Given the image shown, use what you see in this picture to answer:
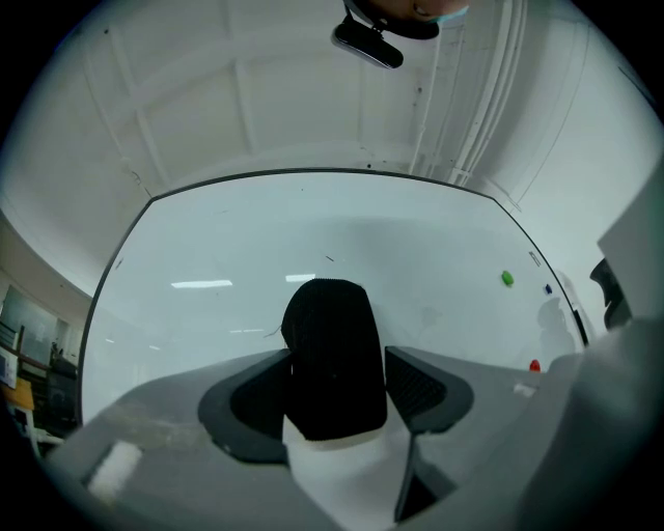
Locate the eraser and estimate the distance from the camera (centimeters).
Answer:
(329,357), 9.2 centimeters

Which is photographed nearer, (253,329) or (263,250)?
(253,329)

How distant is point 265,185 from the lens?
0.870 feet

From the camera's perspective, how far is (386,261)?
181 millimetres

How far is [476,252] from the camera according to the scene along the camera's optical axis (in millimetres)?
216

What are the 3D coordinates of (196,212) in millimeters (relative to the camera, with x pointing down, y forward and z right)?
(-94, 211, -236)

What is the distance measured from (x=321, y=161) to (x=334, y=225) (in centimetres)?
229.3

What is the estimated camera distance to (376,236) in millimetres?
205

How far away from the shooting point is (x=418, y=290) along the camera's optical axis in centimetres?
16.2

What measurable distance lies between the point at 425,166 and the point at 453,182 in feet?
2.19

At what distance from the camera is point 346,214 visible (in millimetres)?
228

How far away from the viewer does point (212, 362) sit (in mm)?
101

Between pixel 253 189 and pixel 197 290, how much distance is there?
0.682ft

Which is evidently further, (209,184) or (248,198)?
(209,184)

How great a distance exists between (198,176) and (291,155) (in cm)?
146.0

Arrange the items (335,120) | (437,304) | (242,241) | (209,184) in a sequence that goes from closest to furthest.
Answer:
(437,304)
(242,241)
(209,184)
(335,120)

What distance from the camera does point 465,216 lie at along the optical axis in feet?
0.93

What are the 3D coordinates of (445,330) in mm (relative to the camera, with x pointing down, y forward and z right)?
(67, 137, 118)
